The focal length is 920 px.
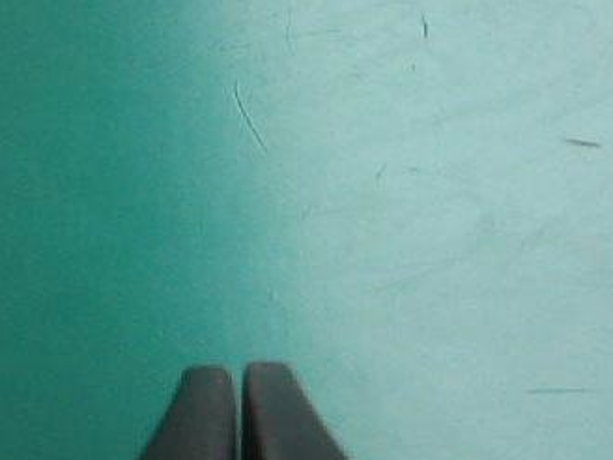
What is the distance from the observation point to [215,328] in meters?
0.227

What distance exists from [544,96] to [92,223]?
0.394 feet

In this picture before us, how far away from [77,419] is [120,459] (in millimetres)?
14

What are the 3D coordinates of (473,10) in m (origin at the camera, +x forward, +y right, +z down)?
(0.247, 0.044, -0.058)

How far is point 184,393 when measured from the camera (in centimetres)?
10.6

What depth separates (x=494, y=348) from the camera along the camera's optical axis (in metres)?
0.224

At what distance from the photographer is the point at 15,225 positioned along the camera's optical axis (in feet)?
0.773

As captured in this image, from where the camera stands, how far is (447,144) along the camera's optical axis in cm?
23.7

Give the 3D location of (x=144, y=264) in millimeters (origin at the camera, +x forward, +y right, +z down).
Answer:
(232, -41, 9)

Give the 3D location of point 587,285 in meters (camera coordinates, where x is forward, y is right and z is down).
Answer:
(0.227, 0.066, 0.013)

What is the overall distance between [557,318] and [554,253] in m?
0.016

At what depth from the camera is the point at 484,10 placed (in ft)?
0.811

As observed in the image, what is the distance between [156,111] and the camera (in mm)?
242

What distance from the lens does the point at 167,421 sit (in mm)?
100

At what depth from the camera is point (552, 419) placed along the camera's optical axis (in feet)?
0.719

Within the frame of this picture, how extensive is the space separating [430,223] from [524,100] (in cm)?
4.1

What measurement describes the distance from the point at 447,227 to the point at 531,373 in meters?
0.039
